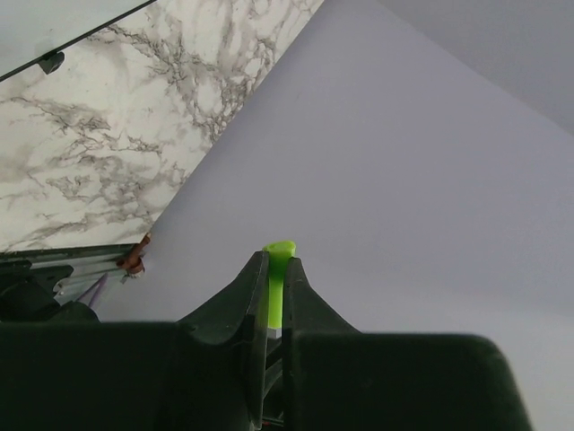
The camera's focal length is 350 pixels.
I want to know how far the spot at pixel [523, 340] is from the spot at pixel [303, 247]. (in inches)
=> That's roughly 18.9 in.
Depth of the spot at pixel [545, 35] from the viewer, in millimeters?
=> 537 mm, roughly.
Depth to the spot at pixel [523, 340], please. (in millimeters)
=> I'd say 697 mm.
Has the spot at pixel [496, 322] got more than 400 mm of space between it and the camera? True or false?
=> true
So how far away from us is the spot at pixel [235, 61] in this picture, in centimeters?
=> Its depth is about 60.6 cm.
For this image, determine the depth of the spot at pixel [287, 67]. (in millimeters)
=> I'd say 767 mm.
